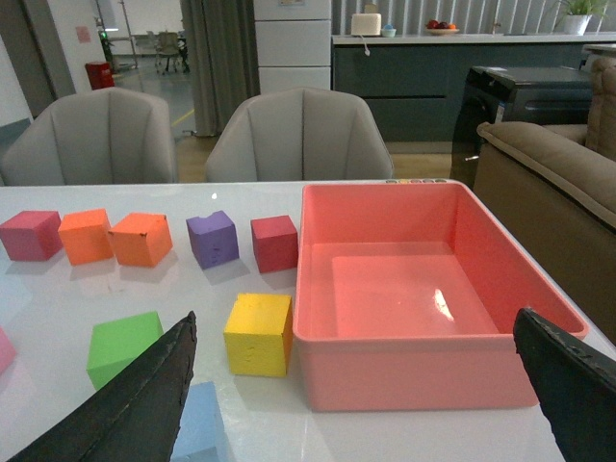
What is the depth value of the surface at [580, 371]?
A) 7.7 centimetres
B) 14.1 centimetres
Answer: A)
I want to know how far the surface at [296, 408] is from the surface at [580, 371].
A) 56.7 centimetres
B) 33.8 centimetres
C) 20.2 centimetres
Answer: B)
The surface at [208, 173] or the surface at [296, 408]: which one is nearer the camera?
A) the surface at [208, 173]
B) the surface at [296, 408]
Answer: B)
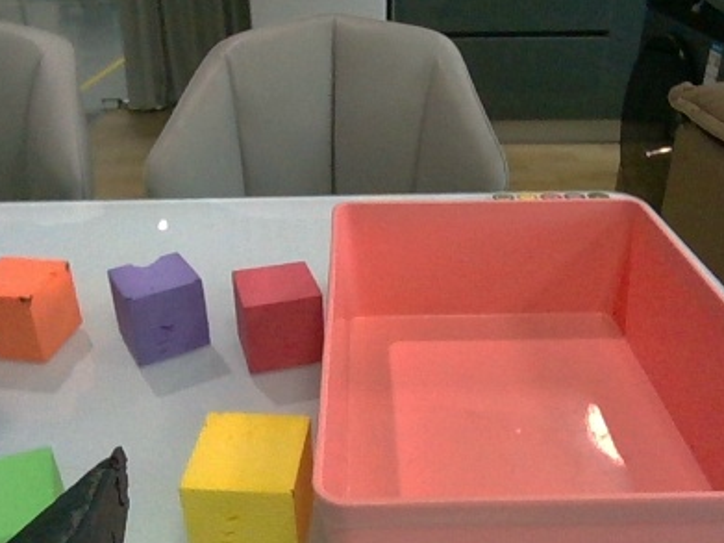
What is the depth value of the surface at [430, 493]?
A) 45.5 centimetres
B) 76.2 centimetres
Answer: A)
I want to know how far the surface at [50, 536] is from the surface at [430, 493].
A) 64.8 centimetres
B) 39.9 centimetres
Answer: B)
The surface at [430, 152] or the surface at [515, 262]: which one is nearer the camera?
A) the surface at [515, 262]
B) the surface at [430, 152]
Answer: A)
